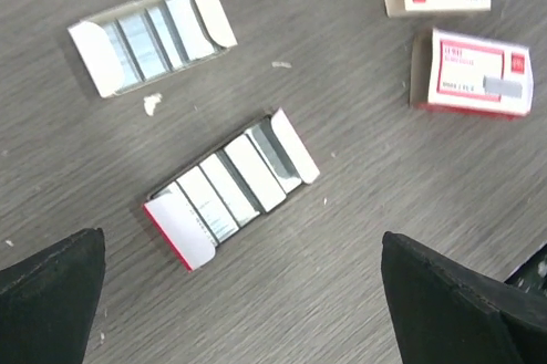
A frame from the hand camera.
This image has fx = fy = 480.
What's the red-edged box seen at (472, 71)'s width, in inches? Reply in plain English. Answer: 1.5 inches wide.
